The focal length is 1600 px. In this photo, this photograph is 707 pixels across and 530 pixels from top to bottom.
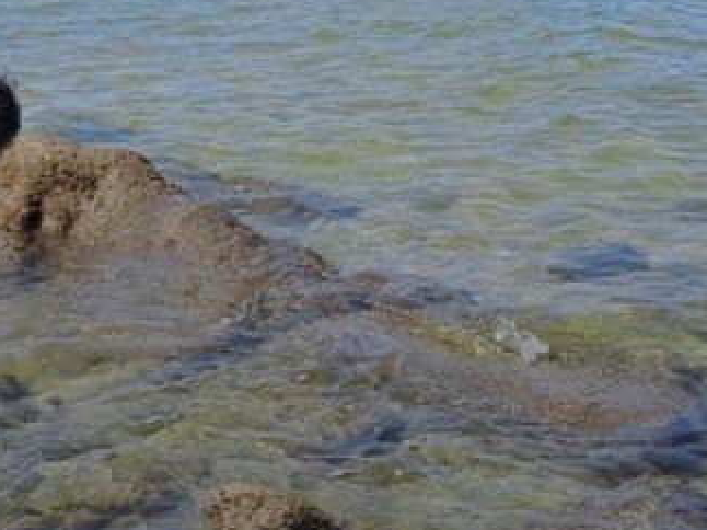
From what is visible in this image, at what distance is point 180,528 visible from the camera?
4839mm

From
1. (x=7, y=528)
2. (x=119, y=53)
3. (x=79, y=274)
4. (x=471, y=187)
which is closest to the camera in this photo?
(x=7, y=528)

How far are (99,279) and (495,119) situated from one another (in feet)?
12.6

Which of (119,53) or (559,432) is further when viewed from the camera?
(119,53)

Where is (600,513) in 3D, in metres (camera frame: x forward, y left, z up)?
(5.02, -0.74, -0.75)

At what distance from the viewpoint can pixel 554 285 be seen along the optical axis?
703 cm

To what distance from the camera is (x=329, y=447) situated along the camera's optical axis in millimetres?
5475

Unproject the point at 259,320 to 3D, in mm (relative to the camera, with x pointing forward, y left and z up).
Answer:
(6490, 384, -225)

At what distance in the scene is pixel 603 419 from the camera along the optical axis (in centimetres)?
569

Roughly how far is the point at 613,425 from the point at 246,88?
19.4 feet

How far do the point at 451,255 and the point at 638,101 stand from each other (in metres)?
3.53

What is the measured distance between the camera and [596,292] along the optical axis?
696 cm

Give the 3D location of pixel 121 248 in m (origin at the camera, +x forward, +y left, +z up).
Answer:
(7.24, 1.06, 0.07)

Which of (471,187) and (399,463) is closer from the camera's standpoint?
(399,463)

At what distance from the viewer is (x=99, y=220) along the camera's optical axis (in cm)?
741

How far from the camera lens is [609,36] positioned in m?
12.9

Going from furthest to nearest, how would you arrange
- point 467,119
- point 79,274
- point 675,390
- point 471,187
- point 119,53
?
point 119,53 → point 467,119 → point 471,187 → point 79,274 → point 675,390

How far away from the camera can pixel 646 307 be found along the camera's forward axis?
677cm

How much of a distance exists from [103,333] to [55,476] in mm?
1269

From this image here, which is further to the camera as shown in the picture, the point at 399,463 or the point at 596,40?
the point at 596,40

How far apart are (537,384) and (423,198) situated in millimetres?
2556

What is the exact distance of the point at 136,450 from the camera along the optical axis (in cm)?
537

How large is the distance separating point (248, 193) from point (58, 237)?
1.38 meters
